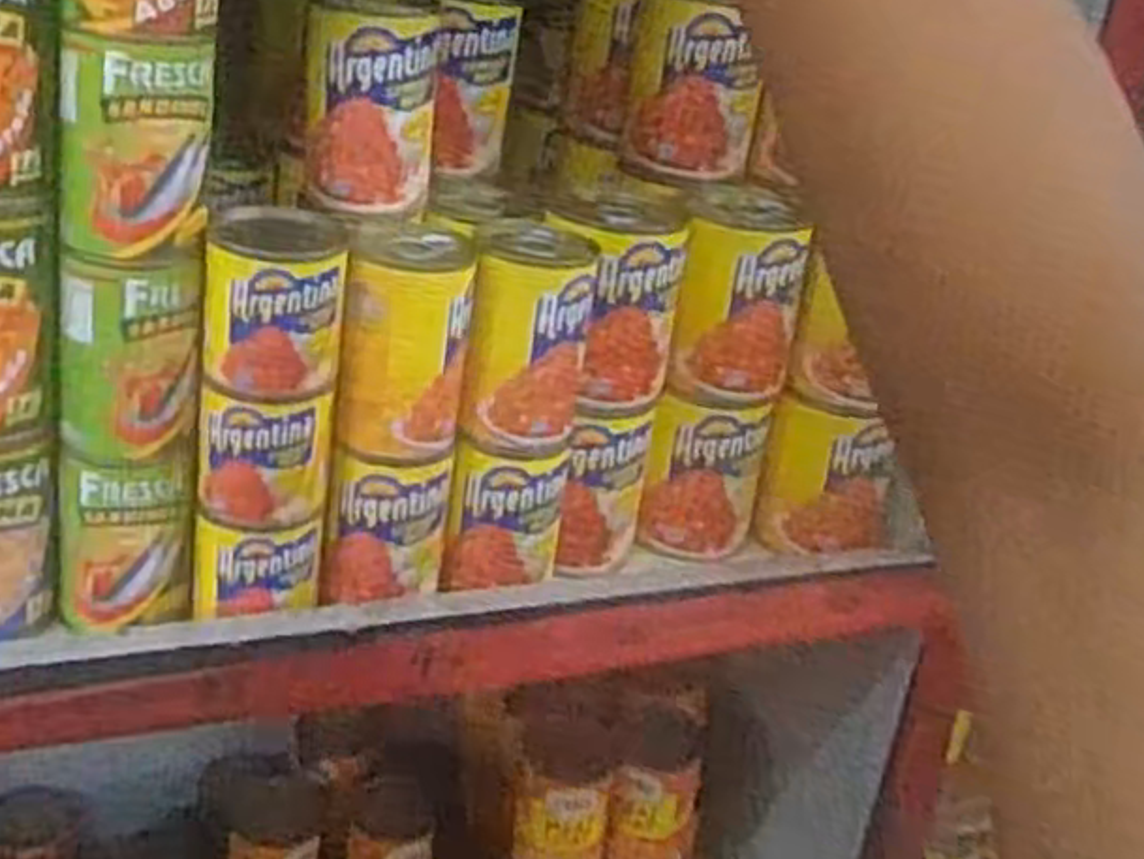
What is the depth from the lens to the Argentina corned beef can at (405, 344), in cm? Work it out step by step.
Opposite edges: (414, 224), (394, 464)
Physical size across the line of sight ~ 9.8 cm
Size in pixels = sqrt((414 - 394)**2 + (464 - 224)**2) = 241 px
Focal length ~ 1230 px
Depth = focal length * physical size / size in pixels = 1230 * 9.8 / 241 = 50.0 cm
